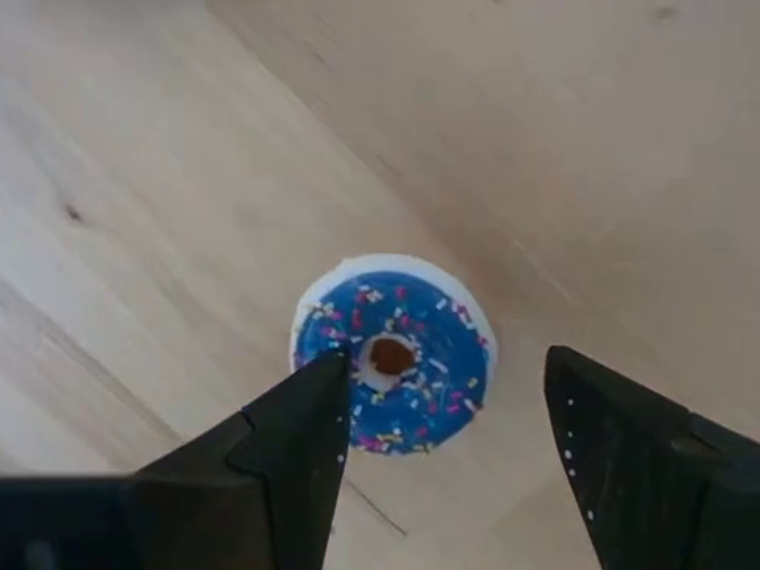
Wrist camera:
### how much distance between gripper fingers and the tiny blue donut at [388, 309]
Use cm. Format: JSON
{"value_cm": 2.0}

